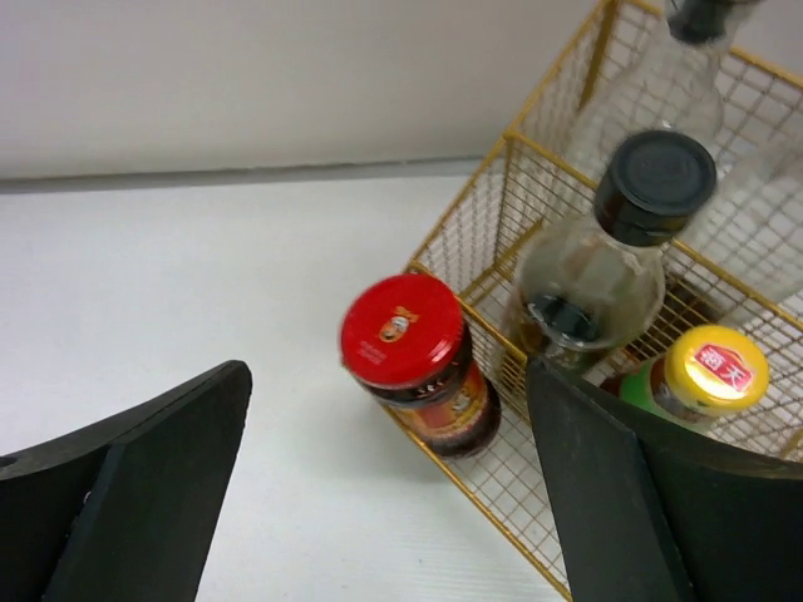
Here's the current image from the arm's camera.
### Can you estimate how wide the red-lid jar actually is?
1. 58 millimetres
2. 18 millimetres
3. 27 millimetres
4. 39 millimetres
1

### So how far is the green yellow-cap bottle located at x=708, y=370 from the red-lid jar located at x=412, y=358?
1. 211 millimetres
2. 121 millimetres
2

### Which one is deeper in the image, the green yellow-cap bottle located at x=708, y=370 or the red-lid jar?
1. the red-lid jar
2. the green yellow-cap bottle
1

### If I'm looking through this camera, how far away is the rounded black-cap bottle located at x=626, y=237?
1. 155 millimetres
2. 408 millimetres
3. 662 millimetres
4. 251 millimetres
1

